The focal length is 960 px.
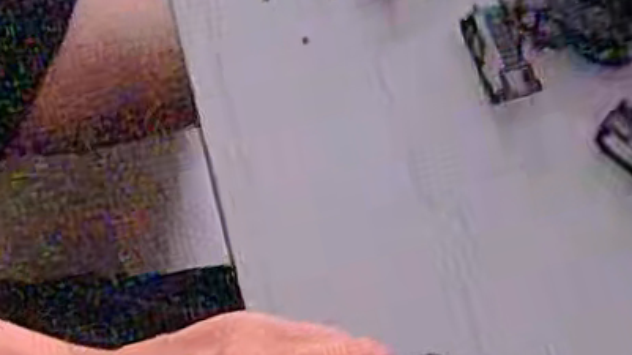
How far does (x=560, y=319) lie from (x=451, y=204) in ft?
0.20

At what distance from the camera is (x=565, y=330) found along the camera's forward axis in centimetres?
38.0

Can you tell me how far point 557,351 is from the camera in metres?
0.38

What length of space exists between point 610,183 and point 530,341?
6.9 centimetres

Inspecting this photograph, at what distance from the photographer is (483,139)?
38.4 cm

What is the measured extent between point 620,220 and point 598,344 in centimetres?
4.9

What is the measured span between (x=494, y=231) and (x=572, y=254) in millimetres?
31

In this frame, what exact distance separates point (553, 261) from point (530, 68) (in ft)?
0.25

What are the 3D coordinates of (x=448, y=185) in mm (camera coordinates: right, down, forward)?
(52, 3, 385)

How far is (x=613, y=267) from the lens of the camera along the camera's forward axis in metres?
0.38

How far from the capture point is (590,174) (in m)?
0.38

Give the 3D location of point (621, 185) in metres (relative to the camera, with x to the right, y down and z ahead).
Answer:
(0.118, 0.003, 0.382)

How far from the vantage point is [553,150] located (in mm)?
383

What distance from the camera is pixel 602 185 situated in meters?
0.38

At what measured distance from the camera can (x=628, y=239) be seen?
15.02 inches

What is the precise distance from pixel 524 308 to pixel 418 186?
63 millimetres

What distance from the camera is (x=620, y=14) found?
39.6 centimetres

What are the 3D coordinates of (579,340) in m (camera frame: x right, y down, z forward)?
(0.102, 0.063, 0.378)
